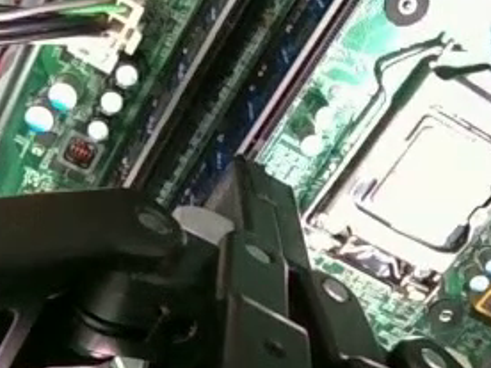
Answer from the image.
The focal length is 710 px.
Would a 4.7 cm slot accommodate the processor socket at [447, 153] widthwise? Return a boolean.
False
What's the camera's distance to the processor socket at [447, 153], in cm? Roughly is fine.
20 cm.
